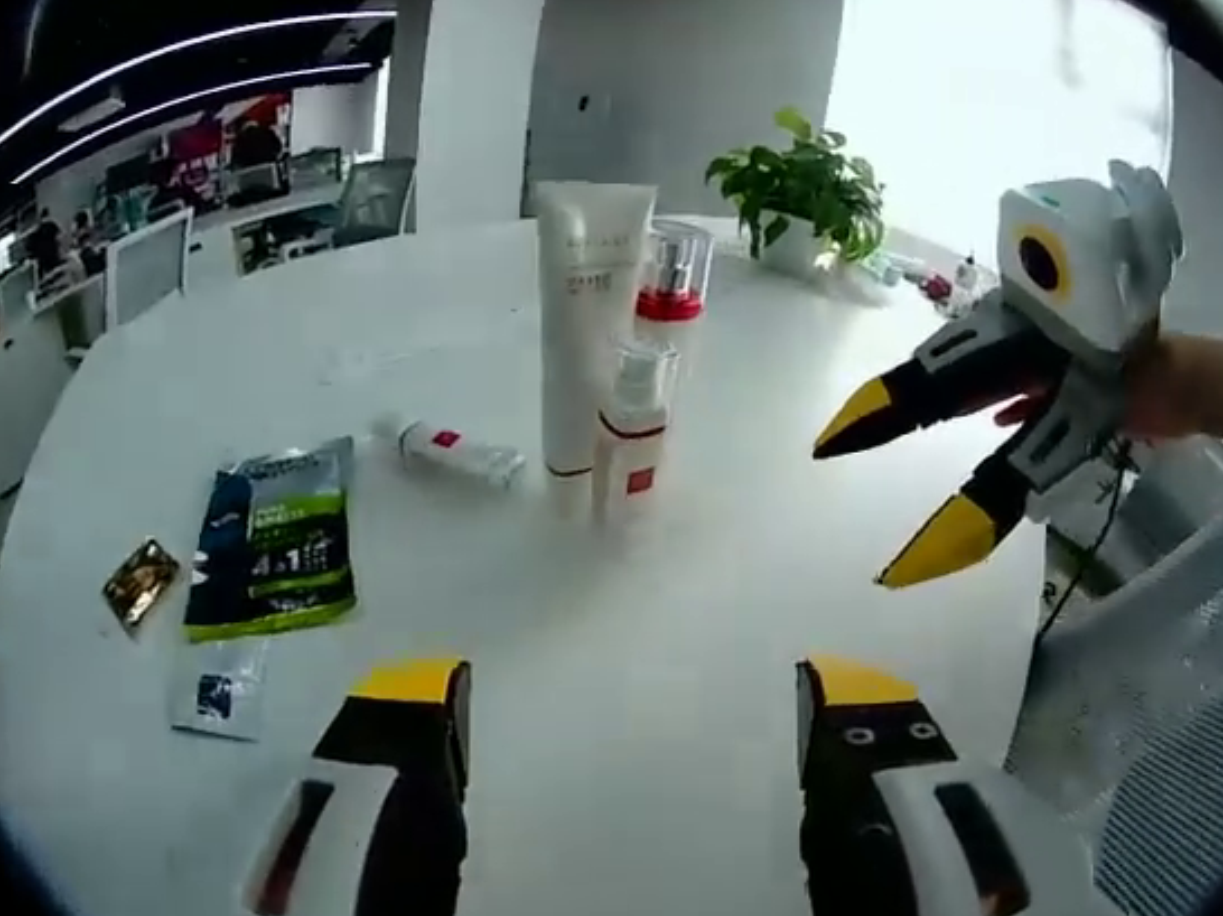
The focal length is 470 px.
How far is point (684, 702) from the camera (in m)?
0.193
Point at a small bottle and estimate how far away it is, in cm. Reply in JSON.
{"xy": [635, 413], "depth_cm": 21.3}
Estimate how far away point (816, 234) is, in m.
0.811
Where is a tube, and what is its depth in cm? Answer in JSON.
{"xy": [590, 222], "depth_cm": 19.0}
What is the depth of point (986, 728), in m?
0.176
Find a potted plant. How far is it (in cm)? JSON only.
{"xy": [809, 200], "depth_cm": 79.3}
